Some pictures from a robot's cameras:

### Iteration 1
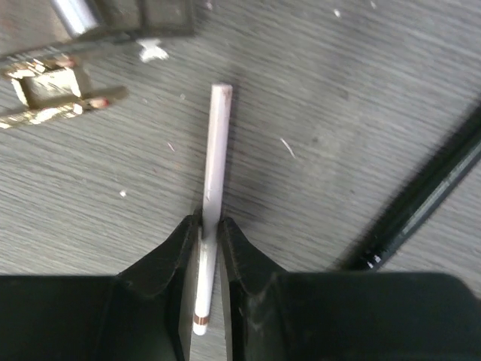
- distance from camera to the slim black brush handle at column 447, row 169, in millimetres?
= 128
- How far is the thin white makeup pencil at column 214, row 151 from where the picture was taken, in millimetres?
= 131
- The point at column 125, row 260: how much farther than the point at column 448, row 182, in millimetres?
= 32
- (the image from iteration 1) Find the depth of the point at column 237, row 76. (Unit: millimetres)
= 125
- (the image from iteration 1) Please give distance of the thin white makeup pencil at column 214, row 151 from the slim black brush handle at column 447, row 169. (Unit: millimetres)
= 89

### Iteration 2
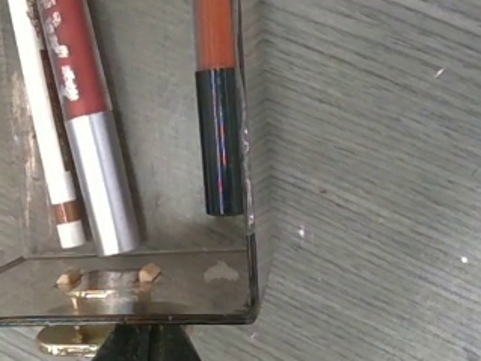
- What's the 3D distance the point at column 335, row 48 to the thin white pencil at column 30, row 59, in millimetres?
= 84
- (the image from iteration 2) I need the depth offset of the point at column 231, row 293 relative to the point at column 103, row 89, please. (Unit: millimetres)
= -33

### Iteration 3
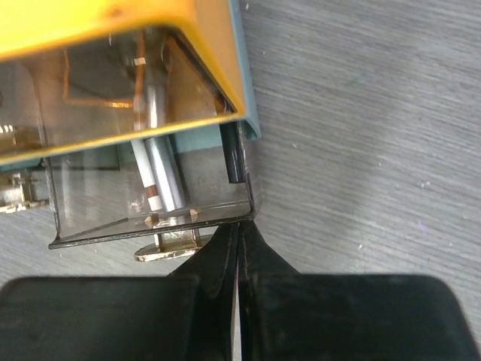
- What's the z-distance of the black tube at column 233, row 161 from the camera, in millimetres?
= 146
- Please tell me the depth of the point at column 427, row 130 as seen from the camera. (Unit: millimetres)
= 172
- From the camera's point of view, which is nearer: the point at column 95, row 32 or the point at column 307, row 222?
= point at column 95, row 32
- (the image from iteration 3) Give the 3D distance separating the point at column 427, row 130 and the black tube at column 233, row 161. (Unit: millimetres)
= 108

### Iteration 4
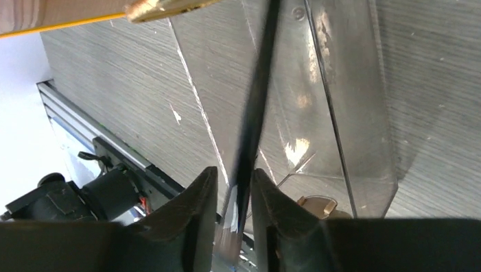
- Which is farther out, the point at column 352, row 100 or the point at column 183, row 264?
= point at column 352, row 100
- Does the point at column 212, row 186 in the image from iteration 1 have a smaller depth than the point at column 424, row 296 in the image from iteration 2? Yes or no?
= yes

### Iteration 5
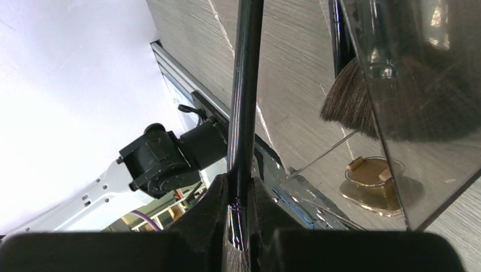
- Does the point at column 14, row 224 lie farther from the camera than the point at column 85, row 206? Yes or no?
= yes
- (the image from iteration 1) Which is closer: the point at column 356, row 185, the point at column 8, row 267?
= point at column 356, row 185
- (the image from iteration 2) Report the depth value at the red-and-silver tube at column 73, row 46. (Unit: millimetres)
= 178
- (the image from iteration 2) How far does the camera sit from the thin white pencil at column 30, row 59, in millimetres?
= 181
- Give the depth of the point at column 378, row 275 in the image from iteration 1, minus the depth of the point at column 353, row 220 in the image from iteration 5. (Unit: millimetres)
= -222
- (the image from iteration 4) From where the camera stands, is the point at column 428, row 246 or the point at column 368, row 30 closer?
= point at column 428, row 246
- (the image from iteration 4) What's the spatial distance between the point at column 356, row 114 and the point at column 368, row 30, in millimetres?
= 48
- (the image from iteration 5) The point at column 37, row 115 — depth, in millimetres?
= 579
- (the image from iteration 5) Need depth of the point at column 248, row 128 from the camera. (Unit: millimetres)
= 126
